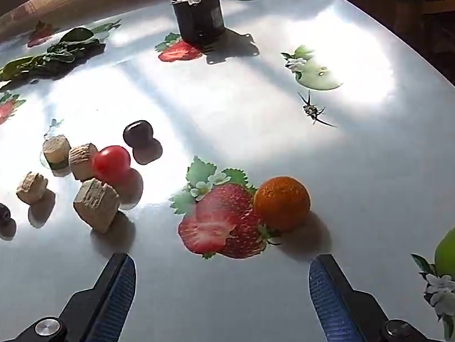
Input: Is the red tomato located at (112, 162) on the right-hand or left-hand side of the small orange fruit located at (280, 200) in this picture?
a: left
b: right
Output: a
Input: Given a 0.07 m finger opening, is the small orange fruit located at (280, 200) too wide?
a: No
b: Yes
Output: a
